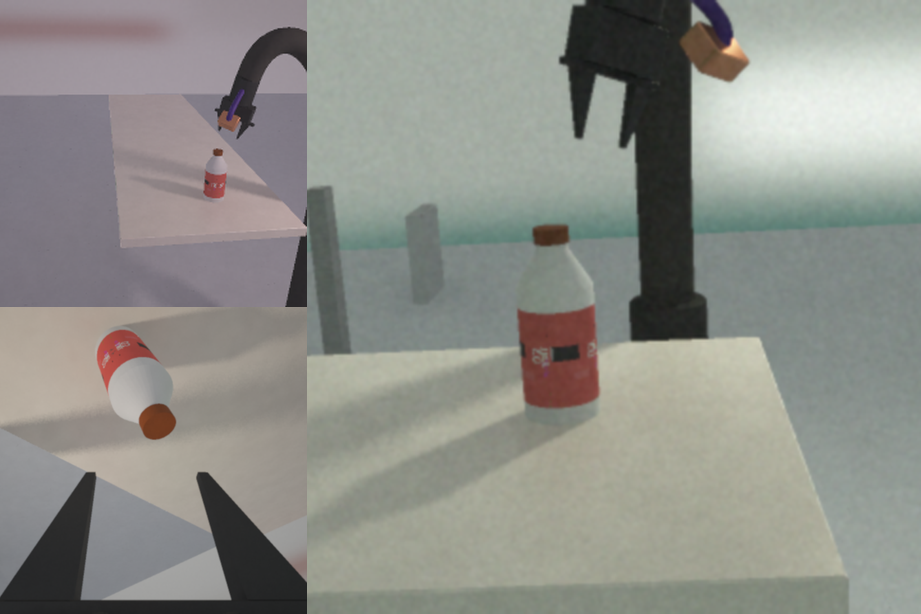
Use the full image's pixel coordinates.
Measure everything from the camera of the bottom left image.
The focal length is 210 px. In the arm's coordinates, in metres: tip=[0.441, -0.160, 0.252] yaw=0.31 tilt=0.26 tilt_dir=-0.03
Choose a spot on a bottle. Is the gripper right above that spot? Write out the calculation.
Bottle: pixel (136, 381)
Where the gripper would land: (91, 330)
Error right in the picture ≈ 0.024 m
Error up in the picture ≈ -0.008 m
Picture right, in the arm's axes = (cos(yaw), sin(yaw)) = (cos(0.31), sin(0.31)) = (0.952, 0.305)
Picture up, in the arm's axes = (-sin(yaw), cos(yaw)) = (-0.305, 0.952)
Move = error right × picture right + error up × picture up = 0.024 × (0.952, 0.305) + (-0.008) × (-0.305, 0.952) = (0.025, 0.000) m
Goal = tip + move = (0.441, -0.160) + (0.025, 0.000) = (0.466, -0.160) m
Length of the move = √(0.025² + 0.000²) = 0.025 m
Lined up (within 0.02 m)? 0.025 ≥ 0.02, so no
